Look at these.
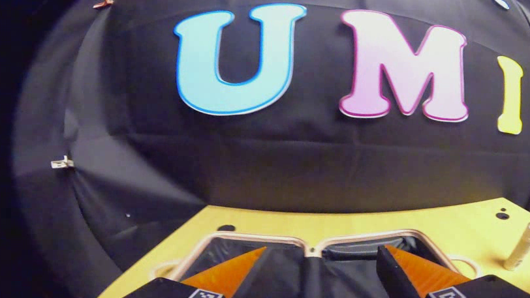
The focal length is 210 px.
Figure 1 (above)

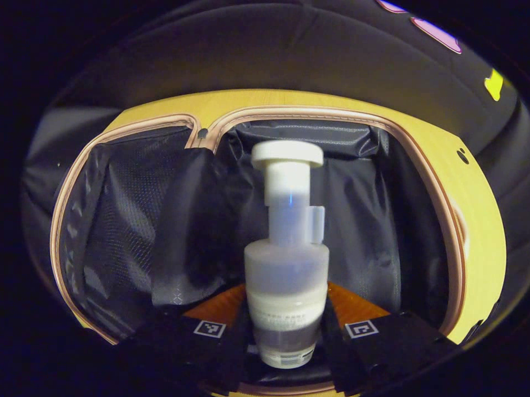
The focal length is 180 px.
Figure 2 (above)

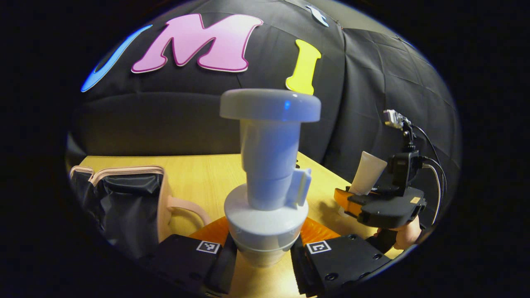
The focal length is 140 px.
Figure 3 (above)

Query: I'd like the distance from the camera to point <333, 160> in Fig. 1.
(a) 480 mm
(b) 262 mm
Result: a
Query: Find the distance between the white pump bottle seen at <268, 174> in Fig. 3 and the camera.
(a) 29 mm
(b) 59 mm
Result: b
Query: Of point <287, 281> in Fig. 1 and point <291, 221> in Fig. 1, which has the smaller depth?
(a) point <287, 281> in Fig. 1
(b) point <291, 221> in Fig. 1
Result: a
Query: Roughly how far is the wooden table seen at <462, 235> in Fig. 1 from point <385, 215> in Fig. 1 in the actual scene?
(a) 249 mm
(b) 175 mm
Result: a
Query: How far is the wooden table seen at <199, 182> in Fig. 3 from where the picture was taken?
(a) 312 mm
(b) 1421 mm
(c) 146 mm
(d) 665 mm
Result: a
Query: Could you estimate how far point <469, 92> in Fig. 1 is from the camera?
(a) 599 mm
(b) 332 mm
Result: b
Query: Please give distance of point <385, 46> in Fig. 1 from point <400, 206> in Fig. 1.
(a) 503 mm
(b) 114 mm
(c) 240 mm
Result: a
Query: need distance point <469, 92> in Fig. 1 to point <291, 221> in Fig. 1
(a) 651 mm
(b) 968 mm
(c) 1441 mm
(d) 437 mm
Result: a
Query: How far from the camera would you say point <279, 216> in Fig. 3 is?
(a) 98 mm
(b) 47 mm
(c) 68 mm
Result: c
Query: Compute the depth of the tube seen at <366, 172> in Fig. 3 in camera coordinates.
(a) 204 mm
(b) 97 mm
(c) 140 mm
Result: a
